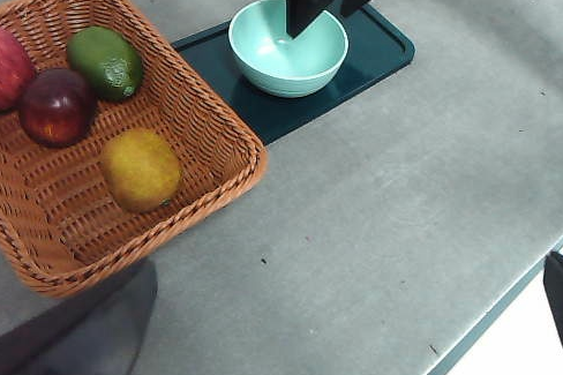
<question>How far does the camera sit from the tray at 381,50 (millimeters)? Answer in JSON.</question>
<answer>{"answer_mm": 625}</answer>
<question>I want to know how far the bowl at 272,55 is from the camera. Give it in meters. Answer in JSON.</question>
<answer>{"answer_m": 0.584}</answer>
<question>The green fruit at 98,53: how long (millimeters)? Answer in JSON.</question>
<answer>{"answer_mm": 74}</answer>
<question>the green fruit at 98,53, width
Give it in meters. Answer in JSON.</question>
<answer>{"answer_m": 0.049}</answer>
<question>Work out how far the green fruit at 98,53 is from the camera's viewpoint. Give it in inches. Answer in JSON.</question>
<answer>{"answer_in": 18.6}</answer>
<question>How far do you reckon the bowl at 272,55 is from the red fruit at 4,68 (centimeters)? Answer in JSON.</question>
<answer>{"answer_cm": 25.1}</answer>
